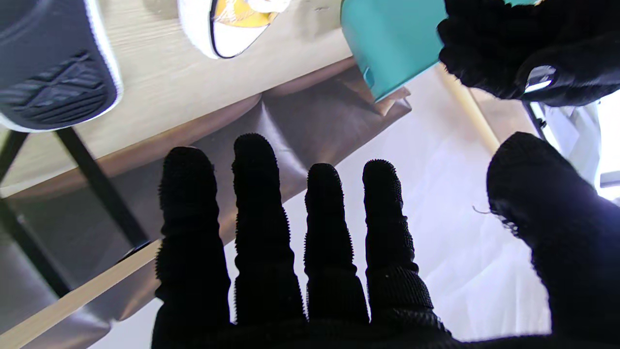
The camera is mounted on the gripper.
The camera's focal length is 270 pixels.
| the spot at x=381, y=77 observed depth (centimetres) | 37.9 |
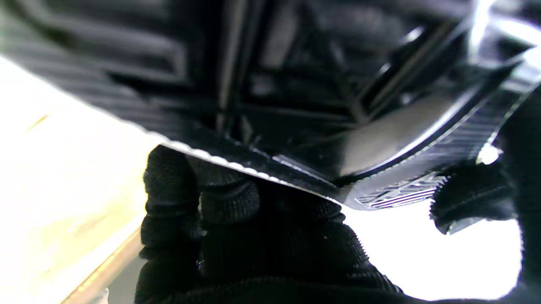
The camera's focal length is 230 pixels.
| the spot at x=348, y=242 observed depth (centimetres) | 9.4 |
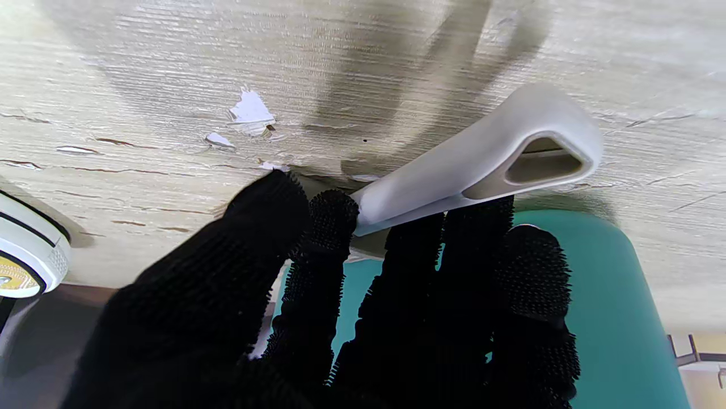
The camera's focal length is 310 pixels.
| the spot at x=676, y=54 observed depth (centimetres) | 7.2 |
